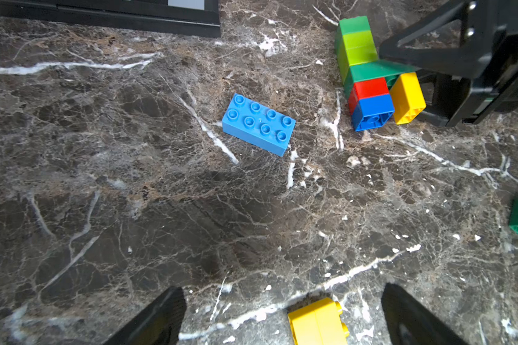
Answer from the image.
object width the light blue brick at (258, 123): 3.7 cm.
the loose yellow brick at (317, 330) or the light blue brick at (258, 123) farther away: The light blue brick.
the light blue brick at (258, 123) max extent: 6.2 cm.
lens-to-brick assembly distance: 22.6 cm.
